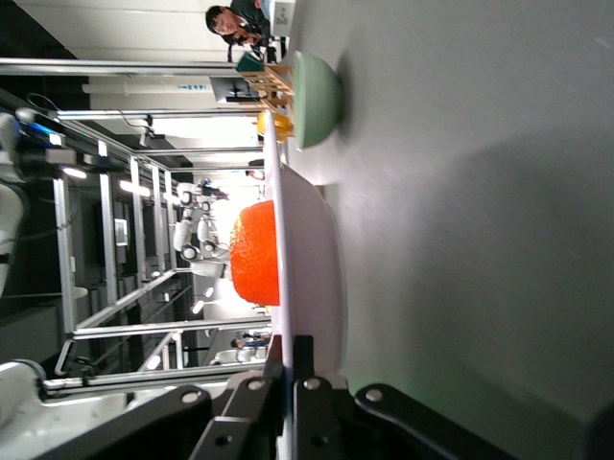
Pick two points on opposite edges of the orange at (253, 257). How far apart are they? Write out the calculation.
Actual span ≈ 5.5 cm
Opposite edges: (250, 206), (256, 303)
Span in pixels = √((256 − 250)² + (303 − 206)²) = 97 px
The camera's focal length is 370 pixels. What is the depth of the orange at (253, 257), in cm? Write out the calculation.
Depth = focal length × actual span ÷ span in pixels = 370 × 5.5 ÷ 97 = 21.0 cm
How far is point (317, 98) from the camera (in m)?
0.47
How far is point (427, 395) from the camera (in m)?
0.27
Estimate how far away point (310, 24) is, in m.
0.74
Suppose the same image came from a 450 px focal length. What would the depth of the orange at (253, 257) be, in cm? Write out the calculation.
Depth = focal length × actual span ÷ span in pixels = 450 × 5.5 ÷ 97 = 25.5 cm
